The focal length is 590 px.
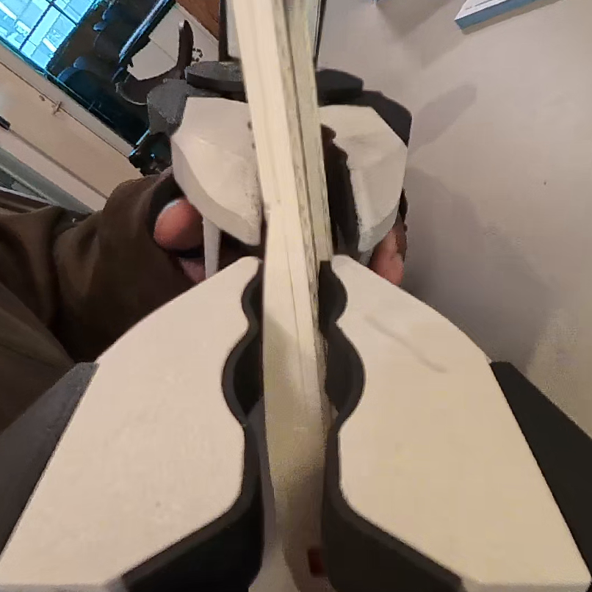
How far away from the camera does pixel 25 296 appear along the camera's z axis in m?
0.41

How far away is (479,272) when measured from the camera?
23.7cm

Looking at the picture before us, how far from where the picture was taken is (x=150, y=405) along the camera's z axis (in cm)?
8.7

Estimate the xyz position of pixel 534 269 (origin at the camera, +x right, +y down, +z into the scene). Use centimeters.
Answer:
(8.9, -0.9, 21.7)

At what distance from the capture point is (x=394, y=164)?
17.4cm

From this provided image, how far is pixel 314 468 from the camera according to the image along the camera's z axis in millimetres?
116

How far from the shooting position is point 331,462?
0.253 feet

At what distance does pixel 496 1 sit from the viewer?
0.34 metres

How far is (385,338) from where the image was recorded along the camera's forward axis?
100 millimetres

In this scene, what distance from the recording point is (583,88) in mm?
252
